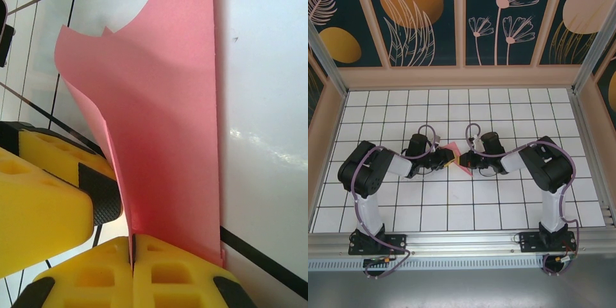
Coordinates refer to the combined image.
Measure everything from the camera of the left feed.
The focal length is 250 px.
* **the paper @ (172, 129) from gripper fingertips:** 47 millimetres.
